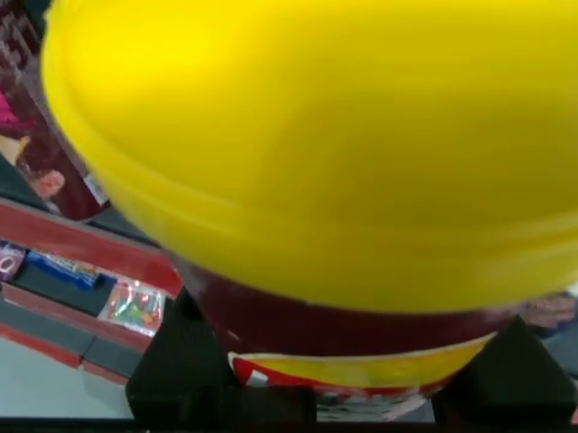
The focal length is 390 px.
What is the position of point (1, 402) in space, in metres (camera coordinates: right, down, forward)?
(-0.787, 0.510, 1.100)

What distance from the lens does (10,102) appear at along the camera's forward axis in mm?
230

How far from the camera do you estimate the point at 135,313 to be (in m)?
0.729

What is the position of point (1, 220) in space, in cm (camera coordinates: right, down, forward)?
(-26.4, 0.4, 36.9)

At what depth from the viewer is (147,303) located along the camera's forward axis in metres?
0.733

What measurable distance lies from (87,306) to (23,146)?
0.578 m

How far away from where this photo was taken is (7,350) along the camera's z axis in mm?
1164

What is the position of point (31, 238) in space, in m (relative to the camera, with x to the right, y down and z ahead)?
(-0.232, 0.020, 0.361)

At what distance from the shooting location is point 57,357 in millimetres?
1121

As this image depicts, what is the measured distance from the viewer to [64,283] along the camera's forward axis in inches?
30.57

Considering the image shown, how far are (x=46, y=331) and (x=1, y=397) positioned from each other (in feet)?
0.679

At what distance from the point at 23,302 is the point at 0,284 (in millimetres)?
55

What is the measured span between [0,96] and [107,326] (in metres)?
0.603

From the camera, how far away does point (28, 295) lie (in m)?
0.781

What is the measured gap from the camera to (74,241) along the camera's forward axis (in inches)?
13.66

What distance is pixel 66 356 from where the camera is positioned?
43.53 inches
